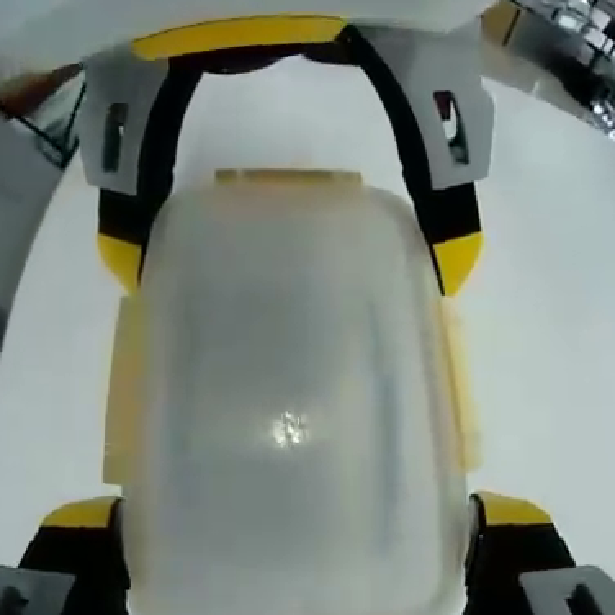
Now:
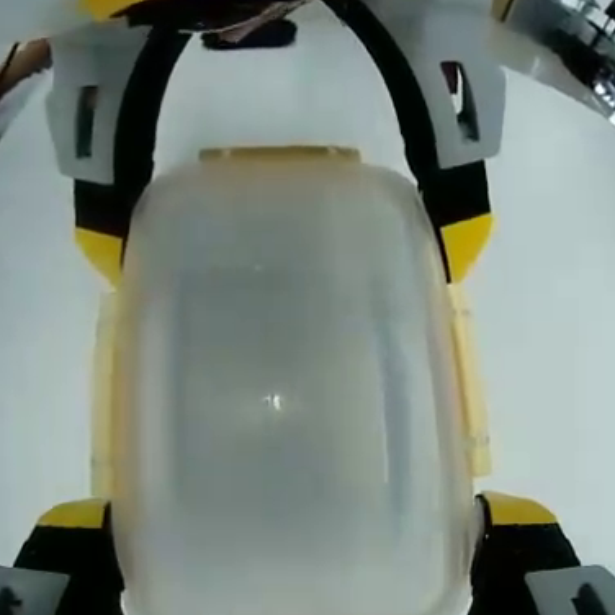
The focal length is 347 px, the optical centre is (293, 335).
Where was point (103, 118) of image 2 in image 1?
on the gripper
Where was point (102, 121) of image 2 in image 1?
on the gripper
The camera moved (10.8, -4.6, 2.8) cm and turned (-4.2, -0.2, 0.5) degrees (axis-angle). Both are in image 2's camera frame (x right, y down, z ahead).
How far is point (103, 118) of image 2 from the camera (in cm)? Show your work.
Same point in image 1: it moves with the camera, so can't triangulate
Depth ≈ 7.3 cm
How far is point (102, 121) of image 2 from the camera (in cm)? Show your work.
Same point in image 1: it moves with the camera, so can't triangulate
Depth ≈ 7.3 cm
